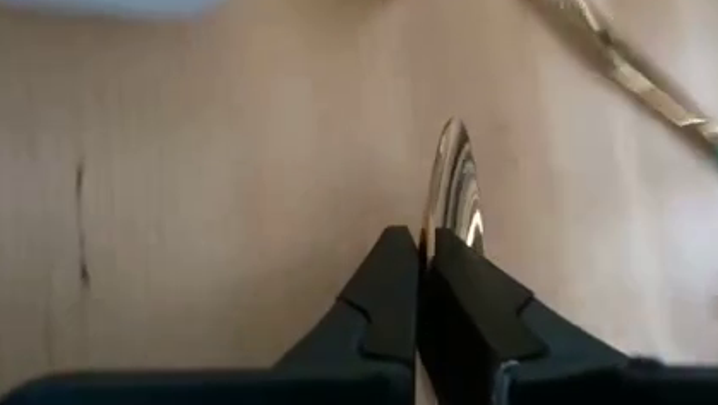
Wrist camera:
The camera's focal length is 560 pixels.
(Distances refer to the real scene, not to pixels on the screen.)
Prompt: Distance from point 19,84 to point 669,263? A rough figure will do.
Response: ~0.18 metres

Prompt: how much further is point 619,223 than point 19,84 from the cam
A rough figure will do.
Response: ~0.08 metres

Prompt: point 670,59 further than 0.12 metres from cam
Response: yes

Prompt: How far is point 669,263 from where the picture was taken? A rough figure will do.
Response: ~0.18 metres

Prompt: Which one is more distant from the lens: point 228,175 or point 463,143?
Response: point 463,143

